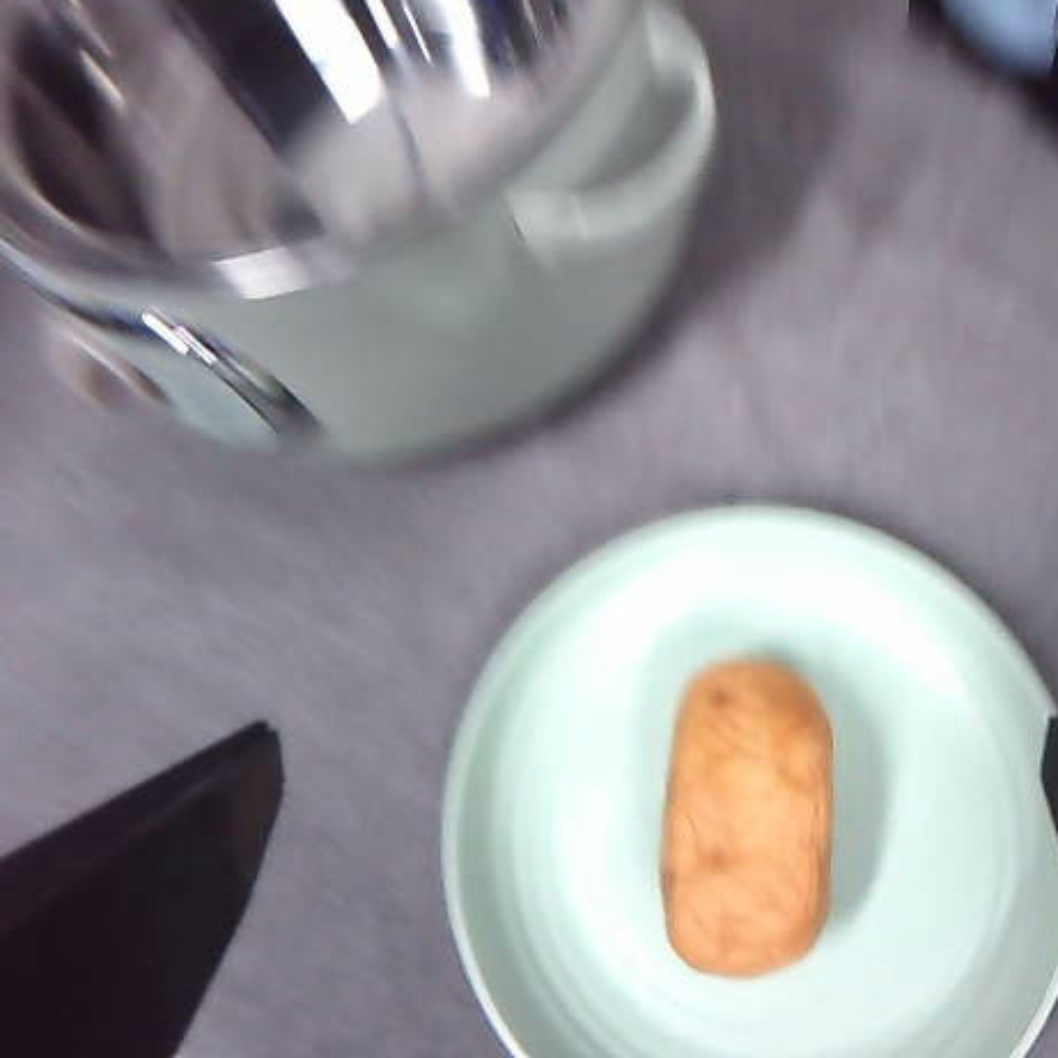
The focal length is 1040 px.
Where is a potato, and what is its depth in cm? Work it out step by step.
Pixel: (747, 822)
Edge pixels: (742, 976), (753, 662)
Size in pixels = sqrt((753 - 742)**2 + (976 - 662)**2) = 314 px
Real size ~ 8.9 cm
Distance from the camera = focal length * real size / size in pixels = 1040 * 8.9 / 314 = 29.5 cm
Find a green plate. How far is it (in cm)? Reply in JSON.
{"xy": [942, 955], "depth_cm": 32.2}
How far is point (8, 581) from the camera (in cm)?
42.7
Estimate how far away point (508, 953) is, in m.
0.334
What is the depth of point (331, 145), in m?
0.438
